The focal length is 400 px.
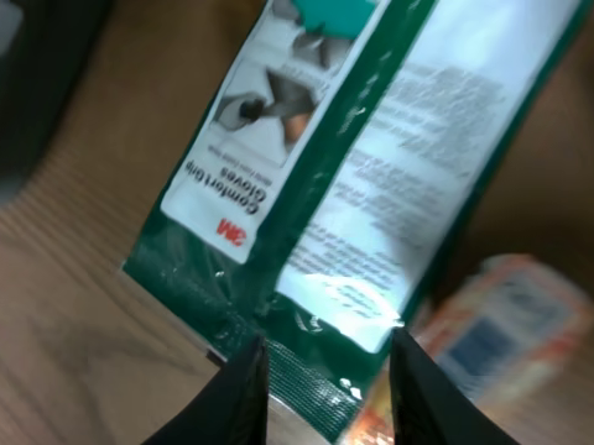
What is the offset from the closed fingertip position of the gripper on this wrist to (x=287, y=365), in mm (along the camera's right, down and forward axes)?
(-9, 27, 80)

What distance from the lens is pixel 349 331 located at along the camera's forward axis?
0.16 m

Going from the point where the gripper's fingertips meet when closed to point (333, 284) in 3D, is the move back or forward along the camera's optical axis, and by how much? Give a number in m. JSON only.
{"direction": "forward", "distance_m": 0.072}

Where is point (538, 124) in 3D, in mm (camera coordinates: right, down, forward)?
(97, -39, 153)

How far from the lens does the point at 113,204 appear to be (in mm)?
238

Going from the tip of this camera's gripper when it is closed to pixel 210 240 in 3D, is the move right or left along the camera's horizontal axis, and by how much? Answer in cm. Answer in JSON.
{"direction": "left", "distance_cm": 4.6}

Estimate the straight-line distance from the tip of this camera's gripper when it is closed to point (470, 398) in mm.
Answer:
44

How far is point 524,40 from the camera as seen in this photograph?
0.15 m

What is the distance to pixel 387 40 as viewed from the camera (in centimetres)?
17.2

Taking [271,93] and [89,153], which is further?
[89,153]

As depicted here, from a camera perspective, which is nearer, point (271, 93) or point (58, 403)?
point (271, 93)

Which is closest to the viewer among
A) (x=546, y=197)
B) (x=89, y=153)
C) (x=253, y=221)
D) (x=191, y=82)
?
(x=546, y=197)

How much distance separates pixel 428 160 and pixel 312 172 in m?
0.05

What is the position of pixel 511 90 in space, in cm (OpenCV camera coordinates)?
(8.4, -5.1, 15.0)

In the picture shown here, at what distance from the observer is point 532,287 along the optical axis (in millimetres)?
102

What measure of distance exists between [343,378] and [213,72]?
171mm

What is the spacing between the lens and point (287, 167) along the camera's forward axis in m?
0.18

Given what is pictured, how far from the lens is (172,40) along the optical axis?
0.24m

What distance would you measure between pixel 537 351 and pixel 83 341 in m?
0.23

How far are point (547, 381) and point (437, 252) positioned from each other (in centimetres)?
6.0

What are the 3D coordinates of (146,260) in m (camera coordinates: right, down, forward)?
(-0.077, 0.019, 0.212)

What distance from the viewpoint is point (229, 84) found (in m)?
0.20

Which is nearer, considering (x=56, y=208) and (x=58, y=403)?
(x=58, y=403)

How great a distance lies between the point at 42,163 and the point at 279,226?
0.18 m

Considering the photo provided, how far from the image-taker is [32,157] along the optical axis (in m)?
0.26

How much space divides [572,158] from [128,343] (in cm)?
22.6

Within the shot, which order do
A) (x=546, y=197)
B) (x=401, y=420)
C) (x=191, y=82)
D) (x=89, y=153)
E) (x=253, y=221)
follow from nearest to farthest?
(x=401, y=420), (x=546, y=197), (x=253, y=221), (x=191, y=82), (x=89, y=153)
